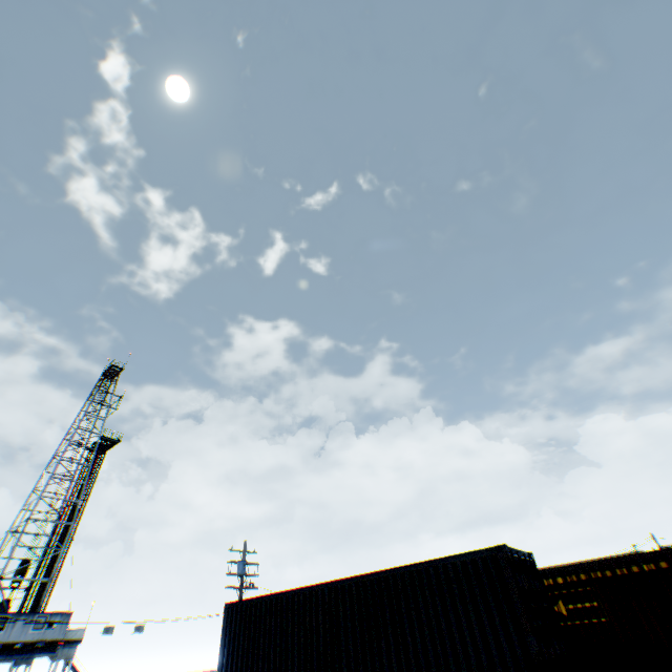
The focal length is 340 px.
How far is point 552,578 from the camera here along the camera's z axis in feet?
45.9

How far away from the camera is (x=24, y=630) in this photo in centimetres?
2642

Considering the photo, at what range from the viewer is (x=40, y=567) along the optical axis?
34.3 metres

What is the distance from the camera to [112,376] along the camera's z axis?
46719 mm

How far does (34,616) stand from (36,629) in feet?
3.04

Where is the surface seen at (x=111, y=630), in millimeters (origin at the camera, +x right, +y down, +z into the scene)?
(-20005, 26283, 29984)

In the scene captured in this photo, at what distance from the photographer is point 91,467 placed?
127 feet

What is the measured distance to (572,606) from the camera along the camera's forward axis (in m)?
13.2

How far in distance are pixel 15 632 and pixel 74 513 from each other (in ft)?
43.8

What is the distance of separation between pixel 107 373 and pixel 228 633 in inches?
1696

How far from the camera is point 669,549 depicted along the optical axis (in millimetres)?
12320

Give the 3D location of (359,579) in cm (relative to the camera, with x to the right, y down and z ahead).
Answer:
(79, 813, 1123)

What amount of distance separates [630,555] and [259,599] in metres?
14.5

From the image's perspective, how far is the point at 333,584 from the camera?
11734mm

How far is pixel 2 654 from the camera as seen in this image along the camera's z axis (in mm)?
28625

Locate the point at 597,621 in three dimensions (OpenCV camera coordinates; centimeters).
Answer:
(984, 1071, 1262)
